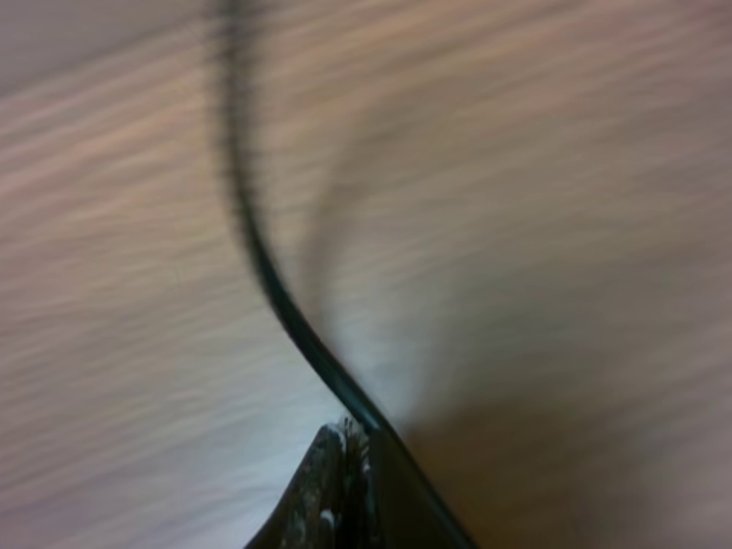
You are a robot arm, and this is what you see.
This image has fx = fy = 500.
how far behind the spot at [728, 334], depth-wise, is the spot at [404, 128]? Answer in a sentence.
The depth of the spot at [404, 128] exceeds that of the spot at [728, 334] by 2.5 cm.
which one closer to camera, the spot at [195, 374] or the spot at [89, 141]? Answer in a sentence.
Of the two, the spot at [195, 374] and the spot at [89, 141], the one nearest the camera is the spot at [195, 374].
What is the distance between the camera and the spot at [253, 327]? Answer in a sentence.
The camera's distance to the spot at [253, 327] comes out to 10.9 cm.
